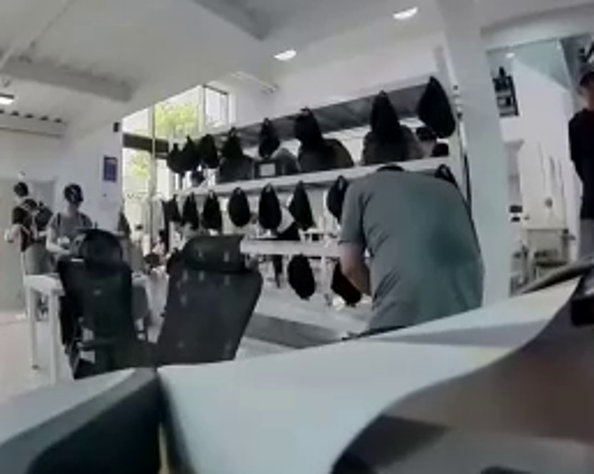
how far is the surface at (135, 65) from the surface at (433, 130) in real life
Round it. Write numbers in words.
two hundred eighty-four centimetres
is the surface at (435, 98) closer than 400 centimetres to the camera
yes
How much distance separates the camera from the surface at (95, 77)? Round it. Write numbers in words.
three hundred four centimetres
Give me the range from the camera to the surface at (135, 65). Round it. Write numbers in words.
two hundred ninety-nine centimetres
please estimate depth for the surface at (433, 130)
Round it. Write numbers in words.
one hundred seventy-two centimetres
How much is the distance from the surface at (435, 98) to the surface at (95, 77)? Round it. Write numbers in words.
three hundred twenty-six centimetres
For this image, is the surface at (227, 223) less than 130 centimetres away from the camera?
no
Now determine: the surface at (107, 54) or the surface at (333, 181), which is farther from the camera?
the surface at (107, 54)
